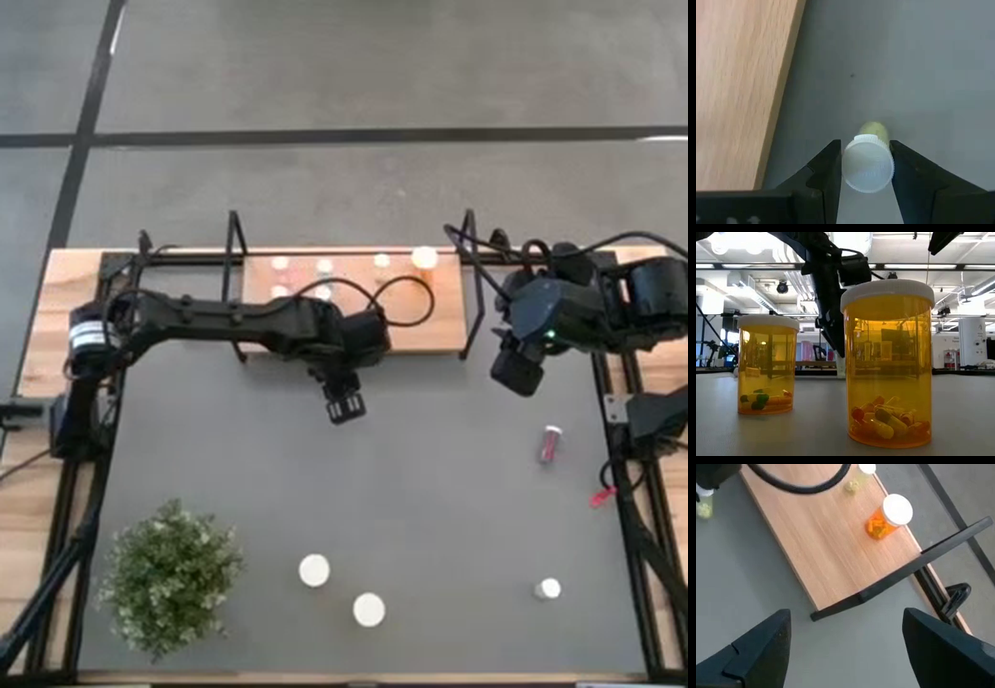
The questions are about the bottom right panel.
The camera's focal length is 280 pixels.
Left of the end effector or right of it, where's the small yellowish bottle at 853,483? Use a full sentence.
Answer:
To line up with the small yellowish bottle at 853,483, the gripper must shift right.
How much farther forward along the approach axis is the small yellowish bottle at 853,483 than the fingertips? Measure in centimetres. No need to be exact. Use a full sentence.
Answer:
Projected onto the approach axis, the distance from the fingertips to the small yellowish bottle at 853,483 comes to 34 cm.
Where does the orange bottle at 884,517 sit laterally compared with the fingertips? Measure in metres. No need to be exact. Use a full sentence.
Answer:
Lining my fingers up with the orange bottle at 884,517 takes a sideways move of 0.07 m right.
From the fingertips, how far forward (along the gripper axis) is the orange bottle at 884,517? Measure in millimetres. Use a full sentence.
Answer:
The gripper's remaining advance to be level with the orange bottle at 884,517 is 279 mm.
